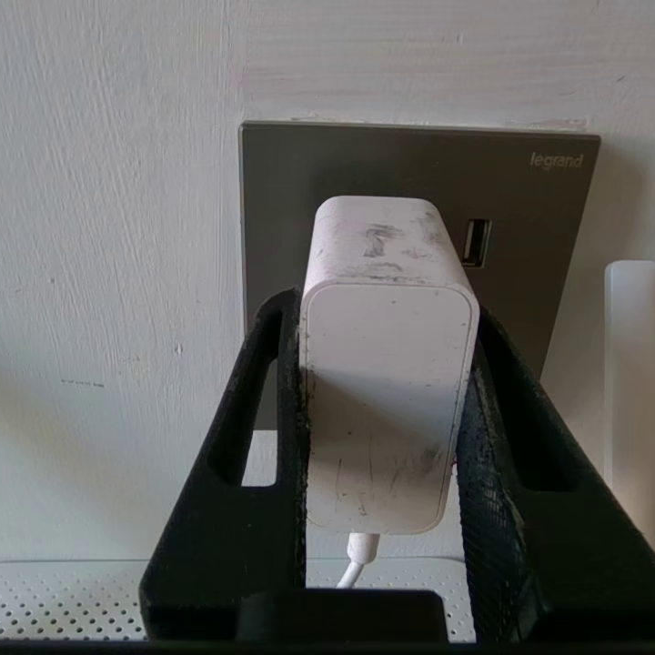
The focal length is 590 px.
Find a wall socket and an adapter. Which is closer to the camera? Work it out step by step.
Wall socket: pixel (540, 209), depth ≈ 14.8 cm
Adapter: pixel (388, 382), depth ≈ 10.3 cm
Depths: 10.3 < 14.8
Closer to the camera: adapter
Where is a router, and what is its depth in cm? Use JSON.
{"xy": [40, 595], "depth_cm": 20.8}
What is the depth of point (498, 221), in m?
0.149
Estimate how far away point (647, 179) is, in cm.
15.1
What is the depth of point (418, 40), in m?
0.136
